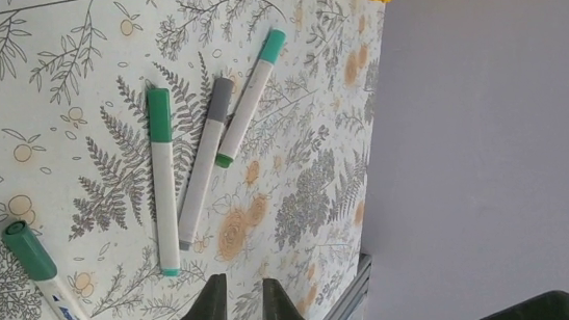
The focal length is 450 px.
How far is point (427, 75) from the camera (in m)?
0.648
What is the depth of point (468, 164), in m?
0.670
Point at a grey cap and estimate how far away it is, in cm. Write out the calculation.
Pixel: (221, 99)
Edge pixels: (215, 120), (225, 78)
Apparent size = √((225 - 215)² + (120 - 78)²) = 43 px
Actual size ≈ 3.0 cm
Distance from the camera = focal length × actual size / apparent size = 450 × 3.0 / 43 = 31.4 cm
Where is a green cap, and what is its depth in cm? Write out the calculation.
Pixel: (18, 237)
Edge pixels: (9, 225), (48, 278)
Apparent size = √((48 - 9)² + (278 - 225)²) = 66 px
Actual size ≈ 3.1 cm
Distance from the camera = focal length × actual size / apparent size = 450 × 3.1 / 66 = 21.1 cm
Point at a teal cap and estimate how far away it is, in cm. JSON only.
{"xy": [276, 40], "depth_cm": 35.6}
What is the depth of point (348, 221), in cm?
66.2
